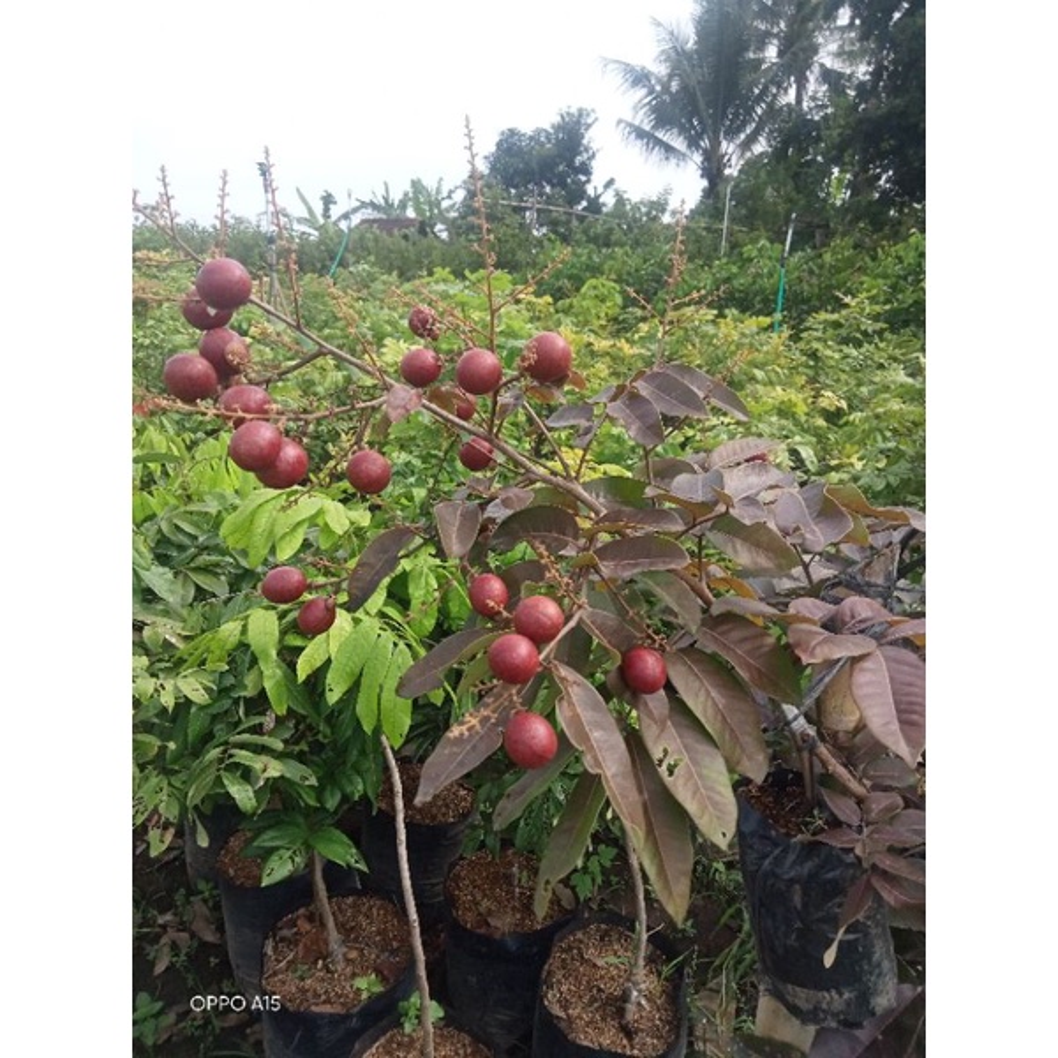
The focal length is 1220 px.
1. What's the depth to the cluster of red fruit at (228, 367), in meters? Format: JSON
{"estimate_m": 0.753}
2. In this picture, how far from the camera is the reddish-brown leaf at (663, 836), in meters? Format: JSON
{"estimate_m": 0.778}
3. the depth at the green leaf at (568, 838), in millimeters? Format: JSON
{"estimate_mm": 817}
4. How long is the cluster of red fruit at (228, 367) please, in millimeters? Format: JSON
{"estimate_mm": 136}
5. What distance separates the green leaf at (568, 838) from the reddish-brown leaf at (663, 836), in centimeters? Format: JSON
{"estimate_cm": 7.2}
